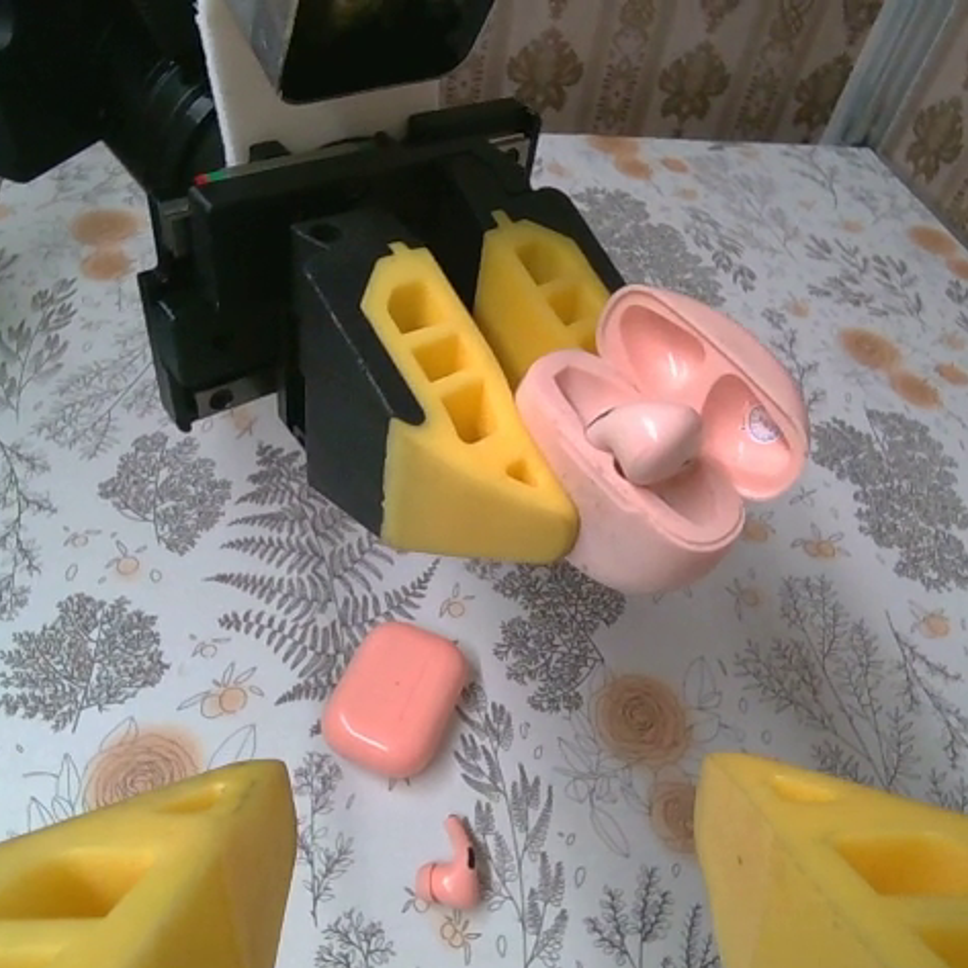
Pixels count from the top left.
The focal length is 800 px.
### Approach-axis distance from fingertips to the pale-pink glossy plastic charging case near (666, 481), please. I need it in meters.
0.057 m

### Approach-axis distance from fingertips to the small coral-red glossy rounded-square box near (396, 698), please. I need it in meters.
0.170 m

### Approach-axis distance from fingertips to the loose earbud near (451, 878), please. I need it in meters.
0.119 m

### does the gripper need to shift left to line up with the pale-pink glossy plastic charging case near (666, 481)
nope

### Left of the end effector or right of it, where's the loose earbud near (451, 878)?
left

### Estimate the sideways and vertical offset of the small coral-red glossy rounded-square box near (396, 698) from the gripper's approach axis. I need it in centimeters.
3.4 cm to the left and 12.7 cm down

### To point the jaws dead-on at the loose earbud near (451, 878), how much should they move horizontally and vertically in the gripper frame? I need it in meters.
0.012 m to the left and 0.162 m down

